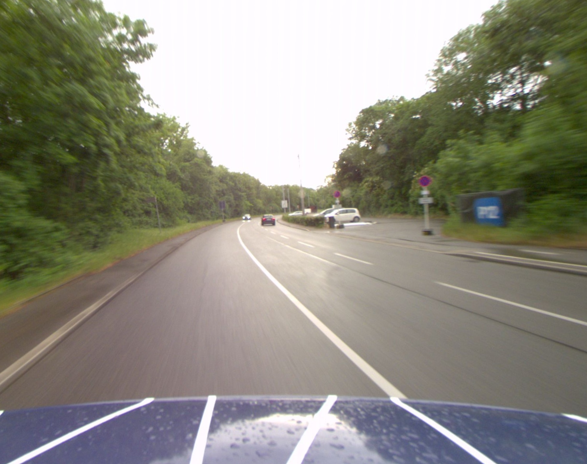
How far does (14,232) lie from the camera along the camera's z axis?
22.6 feet

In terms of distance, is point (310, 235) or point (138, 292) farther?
point (310, 235)

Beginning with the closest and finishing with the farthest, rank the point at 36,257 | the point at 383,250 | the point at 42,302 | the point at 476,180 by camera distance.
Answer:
1. the point at 42,302
2. the point at 36,257
3. the point at 383,250
4. the point at 476,180

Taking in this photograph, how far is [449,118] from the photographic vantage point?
34.0 meters

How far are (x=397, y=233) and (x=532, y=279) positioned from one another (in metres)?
14.9

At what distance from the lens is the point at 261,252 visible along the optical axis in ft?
52.3

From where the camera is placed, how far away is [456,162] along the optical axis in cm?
2106

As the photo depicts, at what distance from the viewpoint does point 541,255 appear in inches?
511

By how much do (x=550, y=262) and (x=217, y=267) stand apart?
9.23 meters

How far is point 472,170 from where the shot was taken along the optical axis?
69.3 ft

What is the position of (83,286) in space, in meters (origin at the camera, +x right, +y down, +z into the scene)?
(-5.07, 1.33, 7.69)

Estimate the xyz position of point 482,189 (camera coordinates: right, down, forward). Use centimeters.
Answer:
(920, -222, 2091)

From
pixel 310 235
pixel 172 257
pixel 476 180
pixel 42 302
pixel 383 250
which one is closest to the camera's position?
pixel 42 302

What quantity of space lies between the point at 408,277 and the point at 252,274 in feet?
12.8

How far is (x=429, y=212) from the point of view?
135ft

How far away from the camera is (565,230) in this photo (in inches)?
542

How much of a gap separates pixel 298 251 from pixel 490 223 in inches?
345

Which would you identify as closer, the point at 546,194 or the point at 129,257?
the point at 129,257

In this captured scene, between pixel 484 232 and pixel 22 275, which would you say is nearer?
pixel 22 275

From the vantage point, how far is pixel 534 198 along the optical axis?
55.3ft

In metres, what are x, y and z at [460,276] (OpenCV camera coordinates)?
(3.90, 1.07, 10.03)

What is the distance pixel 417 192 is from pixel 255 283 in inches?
1452

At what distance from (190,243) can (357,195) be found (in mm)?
48258
